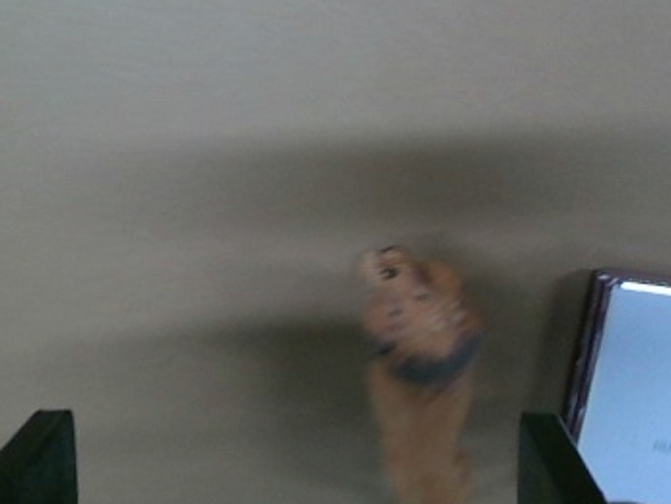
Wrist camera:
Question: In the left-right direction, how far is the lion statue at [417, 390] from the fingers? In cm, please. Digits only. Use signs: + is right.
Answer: 3.0

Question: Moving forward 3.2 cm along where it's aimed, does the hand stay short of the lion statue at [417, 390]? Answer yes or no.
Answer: yes

